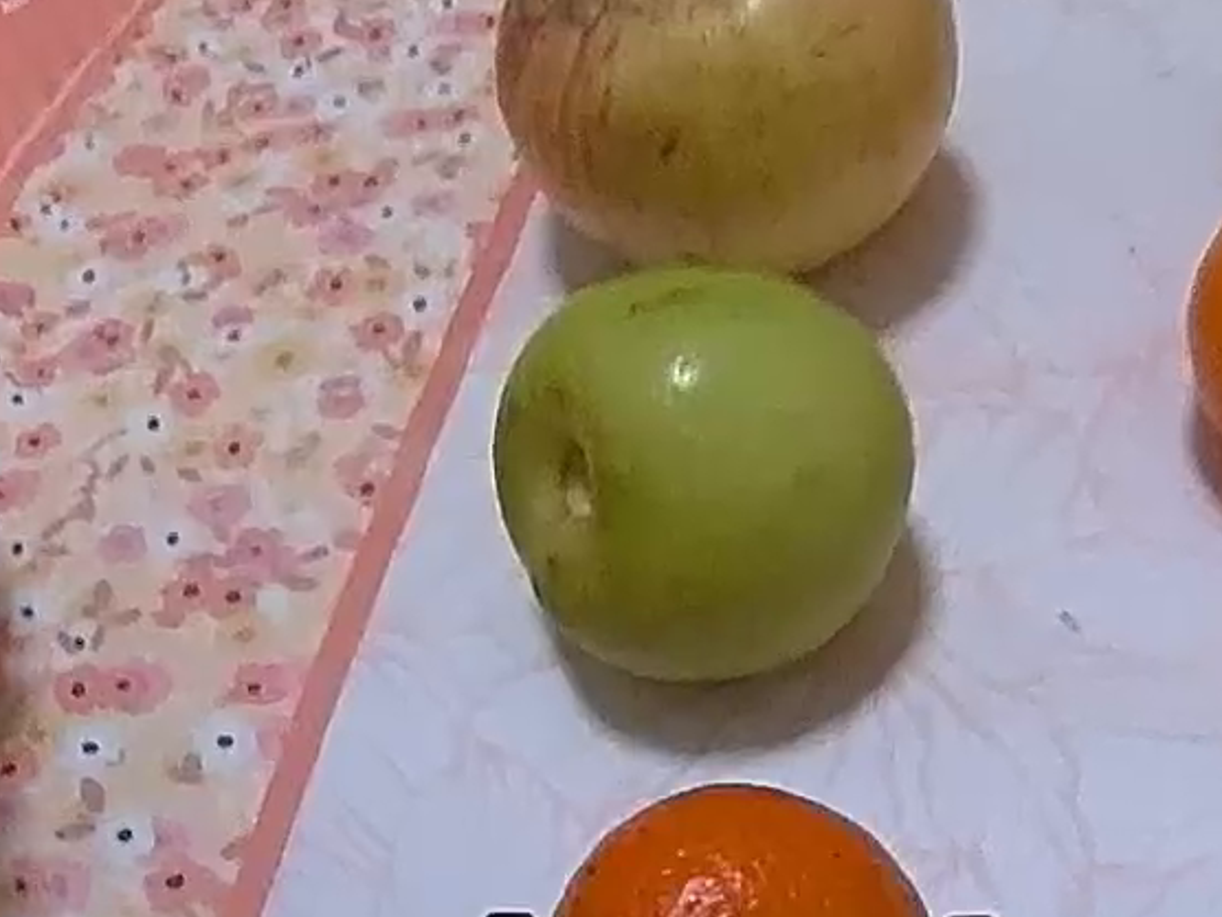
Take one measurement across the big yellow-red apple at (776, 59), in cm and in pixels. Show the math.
Actual size ≈ 7.0 cm
Edges: (495, 36), (957, 75)
Apparent size = √((957 - 495)² + (75 - 36)²) = 464 px
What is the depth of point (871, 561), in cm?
20.1
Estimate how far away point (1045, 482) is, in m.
0.236
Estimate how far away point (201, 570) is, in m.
0.240
